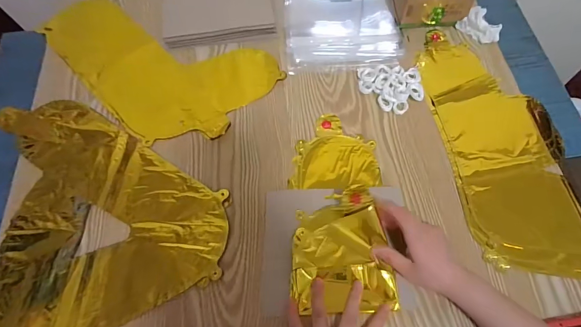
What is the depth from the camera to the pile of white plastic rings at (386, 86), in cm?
56.3
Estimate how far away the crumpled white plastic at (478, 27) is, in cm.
61.5
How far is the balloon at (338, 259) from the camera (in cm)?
43.2
